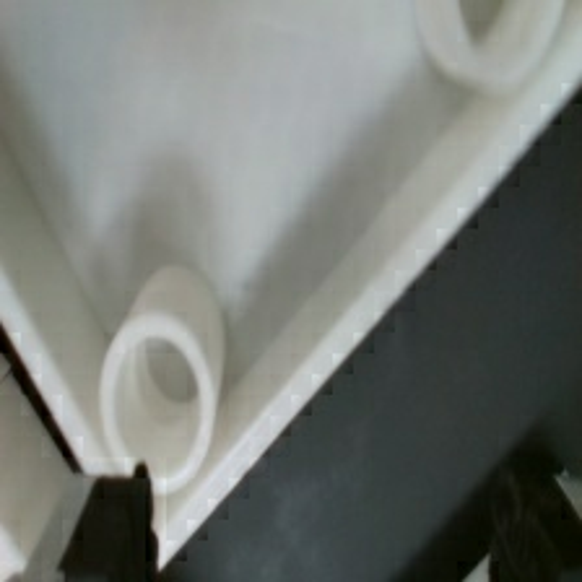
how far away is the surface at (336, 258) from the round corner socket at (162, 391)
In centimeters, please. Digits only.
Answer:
7.1
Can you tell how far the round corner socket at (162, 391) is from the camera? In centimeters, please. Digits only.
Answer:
15.4
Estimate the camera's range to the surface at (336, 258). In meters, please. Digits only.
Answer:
0.151
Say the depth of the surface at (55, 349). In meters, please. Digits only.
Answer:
0.132
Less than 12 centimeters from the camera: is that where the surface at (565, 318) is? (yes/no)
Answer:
No.
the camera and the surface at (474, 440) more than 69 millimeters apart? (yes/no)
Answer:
Yes.
